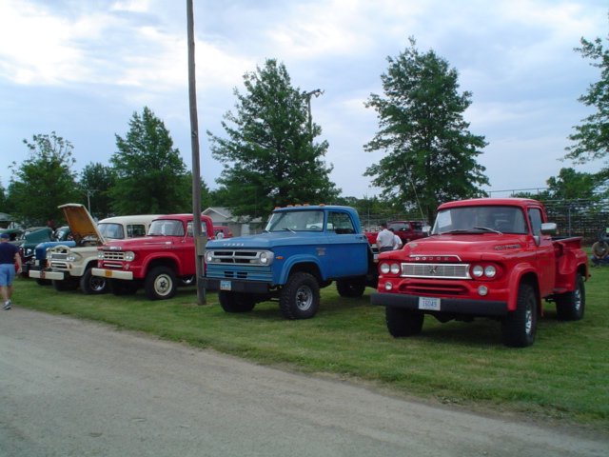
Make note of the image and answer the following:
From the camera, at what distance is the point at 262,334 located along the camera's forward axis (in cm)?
848

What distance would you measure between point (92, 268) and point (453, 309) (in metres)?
9.83

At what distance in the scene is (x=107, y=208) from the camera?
74688 mm

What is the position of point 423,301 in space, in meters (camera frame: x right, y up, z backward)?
(1.58, -0.96, -7.15)

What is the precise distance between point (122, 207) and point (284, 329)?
1033 inches

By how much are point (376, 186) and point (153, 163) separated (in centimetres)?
1351

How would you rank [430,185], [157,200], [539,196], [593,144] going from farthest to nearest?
1. [539,196]
2. [157,200]
3. [430,185]
4. [593,144]

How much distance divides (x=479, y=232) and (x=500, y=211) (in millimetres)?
523

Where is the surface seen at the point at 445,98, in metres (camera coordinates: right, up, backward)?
(7.22, 6.64, -27.66)

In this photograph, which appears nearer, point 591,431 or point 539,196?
point 591,431

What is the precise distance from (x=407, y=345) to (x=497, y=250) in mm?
1772

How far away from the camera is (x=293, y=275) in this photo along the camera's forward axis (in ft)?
32.4

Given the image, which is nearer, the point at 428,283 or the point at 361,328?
the point at 428,283

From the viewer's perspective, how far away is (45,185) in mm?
27266

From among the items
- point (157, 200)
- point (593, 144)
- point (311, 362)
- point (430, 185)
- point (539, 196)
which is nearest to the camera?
point (311, 362)

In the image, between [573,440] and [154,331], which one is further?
[154,331]

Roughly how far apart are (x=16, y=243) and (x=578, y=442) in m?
19.6

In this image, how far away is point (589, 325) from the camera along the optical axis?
29.2 feet

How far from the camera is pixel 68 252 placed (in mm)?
14188

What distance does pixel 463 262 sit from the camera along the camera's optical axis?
22.8ft

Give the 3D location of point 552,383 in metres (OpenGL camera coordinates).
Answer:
(2.52, -1.57, -5.50)

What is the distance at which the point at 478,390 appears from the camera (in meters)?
5.29

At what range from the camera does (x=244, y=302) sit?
11070mm
